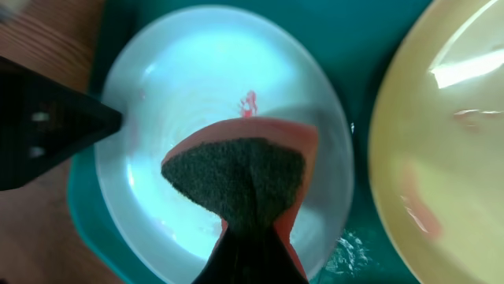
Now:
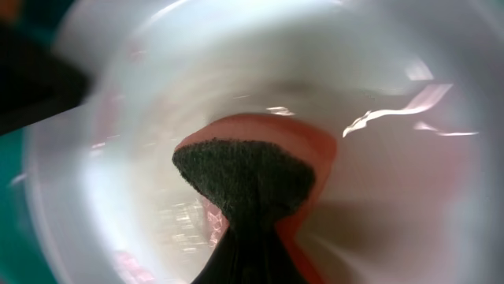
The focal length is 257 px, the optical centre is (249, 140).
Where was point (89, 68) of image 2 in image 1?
[121, 105]
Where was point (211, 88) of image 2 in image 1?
[186, 104]
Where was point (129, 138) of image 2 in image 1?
[147, 142]
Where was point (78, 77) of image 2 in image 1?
[115, 110]
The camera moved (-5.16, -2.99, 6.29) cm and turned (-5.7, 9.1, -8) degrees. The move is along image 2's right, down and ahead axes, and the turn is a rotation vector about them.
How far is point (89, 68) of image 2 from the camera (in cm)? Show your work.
In image 1: (121, 105)
Lens distortion: small
Corrected for the turn = (121, 105) rotated by (5.7, -9.1, 8) degrees = (70, 51)
Parallax in x = 70 - 89 = -19 px
Pixels from centre = 70 - 249 = -179 px
Depth = (focal length * move right - pixels from centre * move ahead) / parallax = (257 * (-5.16) - (-179) * 6.29) / (-19) = (-1326.12 - (-1125.91)) / (-19) = -200.21 / (-19) = 10.5 cm
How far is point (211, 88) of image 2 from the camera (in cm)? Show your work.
In image 1: (186, 104)
Lens distortion: small
Corrected for the turn = (186, 104) rotated by (5.7, -9.1, 8) degrees = (147, 63)
Parallax in x = 147 - 211 = -64 px
Pixels from centre = 147 - 249 = -102 px
Depth = (focal length * move right - pixels from centre * move ahead) / parallax = (257 * (-5.16) - (-102) * 6.29) / (-64) = (-1326.12 - (-641.58)) / (-64) = -684.54 / (-64) = 10.7 cm
